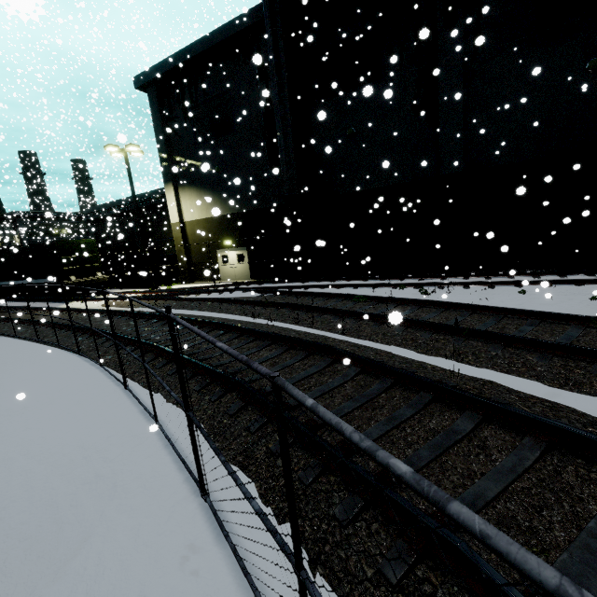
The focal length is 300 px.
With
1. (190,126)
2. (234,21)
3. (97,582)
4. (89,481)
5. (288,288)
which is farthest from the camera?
(190,126)

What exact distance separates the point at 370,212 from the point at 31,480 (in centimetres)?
1645

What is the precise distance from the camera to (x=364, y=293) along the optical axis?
13.1 meters

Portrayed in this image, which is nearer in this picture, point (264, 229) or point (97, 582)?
point (97, 582)

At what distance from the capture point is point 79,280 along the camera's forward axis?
20172 mm

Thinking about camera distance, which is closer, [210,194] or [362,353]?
[362,353]

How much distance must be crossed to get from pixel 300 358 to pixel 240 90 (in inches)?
793

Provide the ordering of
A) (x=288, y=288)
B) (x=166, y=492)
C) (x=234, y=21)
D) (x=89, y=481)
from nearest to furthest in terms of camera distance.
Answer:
1. (x=166, y=492)
2. (x=89, y=481)
3. (x=288, y=288)
4. (x=234, y=21)

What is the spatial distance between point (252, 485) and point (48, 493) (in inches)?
102

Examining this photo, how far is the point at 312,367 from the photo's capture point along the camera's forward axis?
596cm

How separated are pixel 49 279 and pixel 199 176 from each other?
54.8ft

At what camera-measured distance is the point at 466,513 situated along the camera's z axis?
59 centimetres

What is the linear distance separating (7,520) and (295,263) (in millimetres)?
17914

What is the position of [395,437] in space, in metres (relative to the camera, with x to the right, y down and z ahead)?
(1.23, 1.76, 3.80)

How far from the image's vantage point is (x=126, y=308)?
16.4 m

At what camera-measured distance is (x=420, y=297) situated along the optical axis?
11.6m

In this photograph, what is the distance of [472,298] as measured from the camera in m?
10.5

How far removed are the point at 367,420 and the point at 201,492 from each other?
7.48 ft

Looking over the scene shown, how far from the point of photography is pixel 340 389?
511 centimetres

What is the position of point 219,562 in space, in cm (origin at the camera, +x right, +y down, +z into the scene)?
(-68, 229, 258)

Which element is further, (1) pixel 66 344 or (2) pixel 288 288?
(2) pixel 288 288

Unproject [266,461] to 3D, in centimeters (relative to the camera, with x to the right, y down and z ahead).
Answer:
(-40, 200, 367)

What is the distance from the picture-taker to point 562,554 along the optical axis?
226 cm
